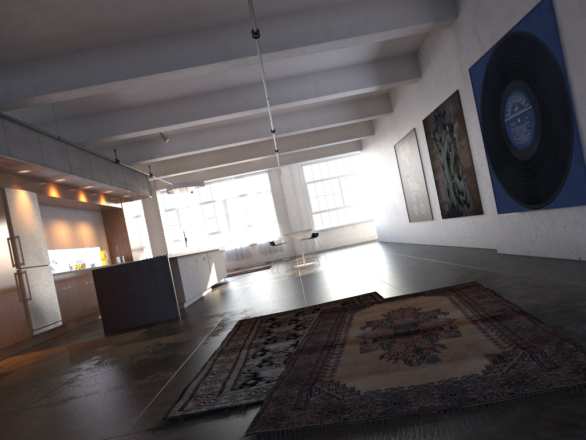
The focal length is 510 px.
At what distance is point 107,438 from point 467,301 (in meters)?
2.92

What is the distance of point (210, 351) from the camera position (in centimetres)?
453

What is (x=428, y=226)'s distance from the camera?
11857mm

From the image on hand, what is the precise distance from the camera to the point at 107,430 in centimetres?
286

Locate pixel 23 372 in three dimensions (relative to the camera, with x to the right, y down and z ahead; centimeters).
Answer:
(-313, 152, 546)

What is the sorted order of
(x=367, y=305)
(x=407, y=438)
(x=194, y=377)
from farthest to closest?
(x=367, y=305) > (x=194, y=377) > (x=407, y=438)

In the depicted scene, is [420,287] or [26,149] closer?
[420,287]

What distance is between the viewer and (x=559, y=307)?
3.55 meters

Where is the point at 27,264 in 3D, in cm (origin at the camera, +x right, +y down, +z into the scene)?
(-442, 51, 780)

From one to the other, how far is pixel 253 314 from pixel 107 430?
11.4ft

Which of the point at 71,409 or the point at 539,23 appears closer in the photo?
the point at 71,409

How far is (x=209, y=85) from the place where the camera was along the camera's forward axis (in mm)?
9611

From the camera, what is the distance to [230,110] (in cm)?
1002

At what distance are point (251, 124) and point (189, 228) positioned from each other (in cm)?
943

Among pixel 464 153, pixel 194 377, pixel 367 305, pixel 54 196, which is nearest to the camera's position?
pixel 194 377

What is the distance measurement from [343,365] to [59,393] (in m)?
2.46

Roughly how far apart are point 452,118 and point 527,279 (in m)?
4.70

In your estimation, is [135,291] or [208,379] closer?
[208,379]

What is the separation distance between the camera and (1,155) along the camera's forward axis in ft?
22.5

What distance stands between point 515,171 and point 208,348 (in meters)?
4.36

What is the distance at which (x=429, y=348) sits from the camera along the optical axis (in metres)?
3.07

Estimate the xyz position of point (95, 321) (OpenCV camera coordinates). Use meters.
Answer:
(-4.26, 1.75, 9.88)

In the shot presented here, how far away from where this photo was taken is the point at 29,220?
8101mm
